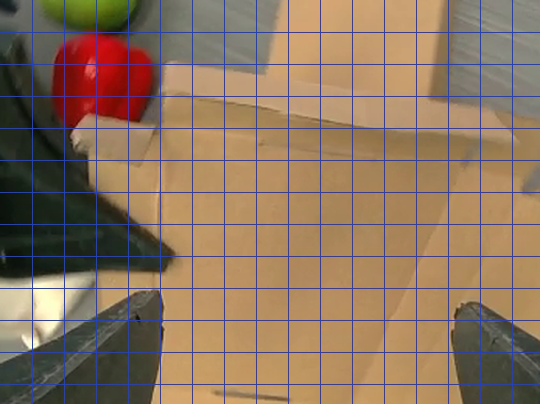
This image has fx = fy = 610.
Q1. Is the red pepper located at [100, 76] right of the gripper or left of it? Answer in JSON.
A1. {"estimate": "left"}

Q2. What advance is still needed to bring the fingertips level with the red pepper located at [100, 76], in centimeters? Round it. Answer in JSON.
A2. {"estimate_cm": 34}

